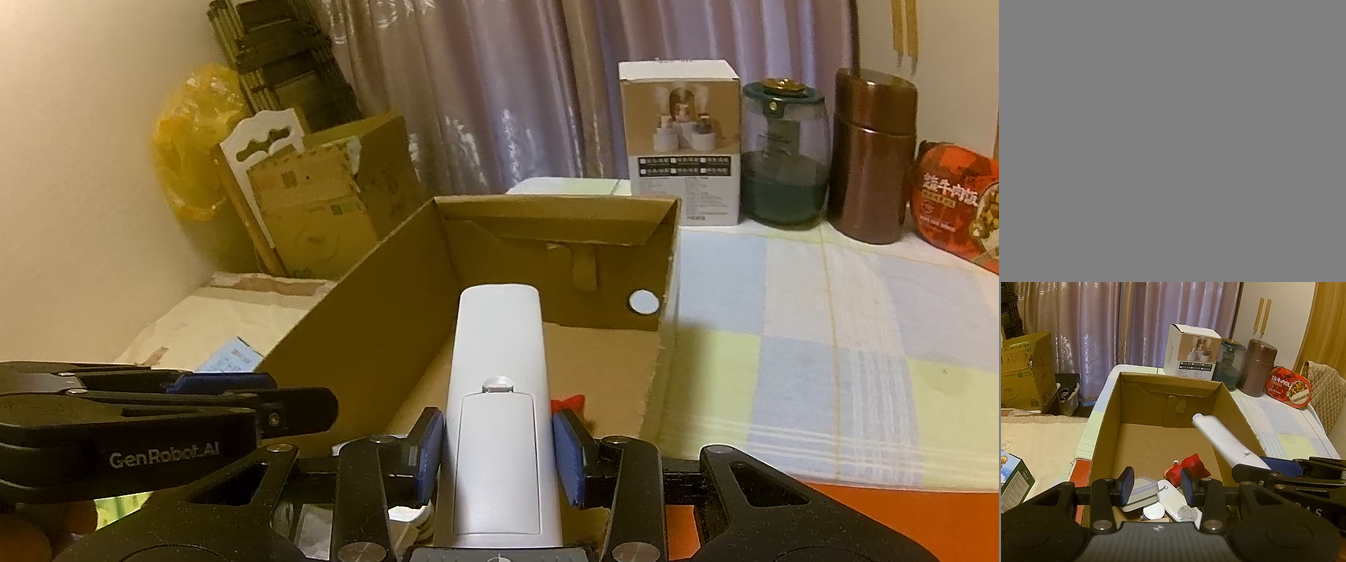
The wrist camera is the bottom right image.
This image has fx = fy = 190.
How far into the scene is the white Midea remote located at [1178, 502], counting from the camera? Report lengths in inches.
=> 10.5 inches
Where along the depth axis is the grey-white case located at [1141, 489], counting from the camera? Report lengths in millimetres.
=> 240 millimetres
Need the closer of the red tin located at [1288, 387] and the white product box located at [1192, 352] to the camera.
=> The white product box
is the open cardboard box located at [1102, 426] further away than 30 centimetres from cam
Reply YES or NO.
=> NO
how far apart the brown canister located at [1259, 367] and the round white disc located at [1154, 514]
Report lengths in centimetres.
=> 57.6 centimetres
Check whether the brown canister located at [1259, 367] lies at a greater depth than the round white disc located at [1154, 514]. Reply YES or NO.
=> YES
